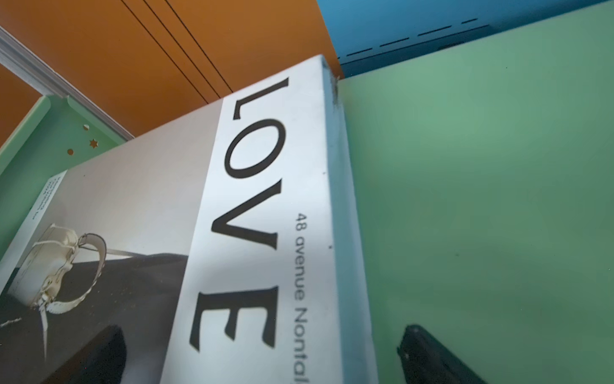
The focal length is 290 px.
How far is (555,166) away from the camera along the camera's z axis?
0.409 feet

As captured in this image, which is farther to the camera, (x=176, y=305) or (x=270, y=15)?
(x=270, y=15)

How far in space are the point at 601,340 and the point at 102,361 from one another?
0.145 meters

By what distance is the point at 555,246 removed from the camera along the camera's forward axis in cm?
11.3

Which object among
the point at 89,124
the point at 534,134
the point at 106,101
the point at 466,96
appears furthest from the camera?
the point at 106,101

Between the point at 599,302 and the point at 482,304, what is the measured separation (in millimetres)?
29

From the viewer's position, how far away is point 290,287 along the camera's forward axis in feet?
0.304

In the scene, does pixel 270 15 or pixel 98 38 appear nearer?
pixel 270 15

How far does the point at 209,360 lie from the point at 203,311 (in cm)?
1.6

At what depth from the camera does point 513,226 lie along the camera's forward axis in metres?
0.120

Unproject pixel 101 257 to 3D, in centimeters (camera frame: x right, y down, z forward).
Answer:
(-11.2, 3.3, 14.0)

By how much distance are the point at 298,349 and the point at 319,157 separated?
2.53 inches

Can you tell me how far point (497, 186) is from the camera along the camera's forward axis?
129 millimetres

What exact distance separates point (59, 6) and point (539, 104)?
0.629m

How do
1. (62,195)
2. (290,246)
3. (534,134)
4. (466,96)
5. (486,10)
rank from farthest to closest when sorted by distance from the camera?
1. (486,10)
2. (62,195)
3. (466,96)
4. (534,134)
5. (290,246)

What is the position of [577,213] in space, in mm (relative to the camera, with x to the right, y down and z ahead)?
(91, 7, 115)

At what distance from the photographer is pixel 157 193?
0.485 ft

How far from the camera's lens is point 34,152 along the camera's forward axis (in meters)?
0.217

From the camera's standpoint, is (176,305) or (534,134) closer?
(176,305)

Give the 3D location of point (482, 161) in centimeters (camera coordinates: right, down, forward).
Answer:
(7.3, -1.3, 13.6)

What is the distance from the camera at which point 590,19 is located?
14.9 cm

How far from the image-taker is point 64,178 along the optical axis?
0.705ft

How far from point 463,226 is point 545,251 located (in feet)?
0.078
